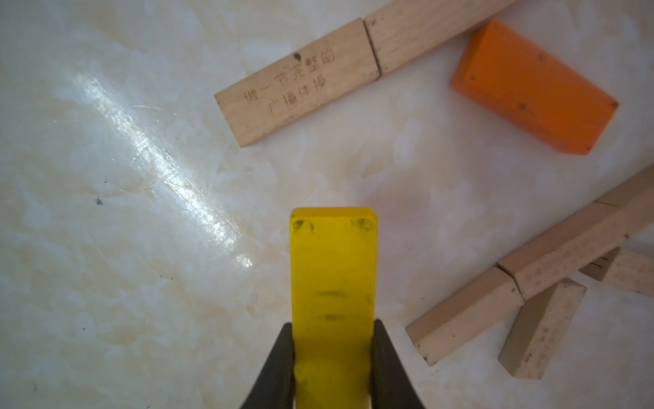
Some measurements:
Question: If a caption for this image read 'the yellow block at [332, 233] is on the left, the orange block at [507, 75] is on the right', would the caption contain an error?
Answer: no

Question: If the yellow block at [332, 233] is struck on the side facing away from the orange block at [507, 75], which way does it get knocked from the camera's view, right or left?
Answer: right

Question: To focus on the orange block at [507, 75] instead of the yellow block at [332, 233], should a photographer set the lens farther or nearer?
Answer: farther

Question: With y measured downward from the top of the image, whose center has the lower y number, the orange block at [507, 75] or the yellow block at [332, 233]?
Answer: the orange block

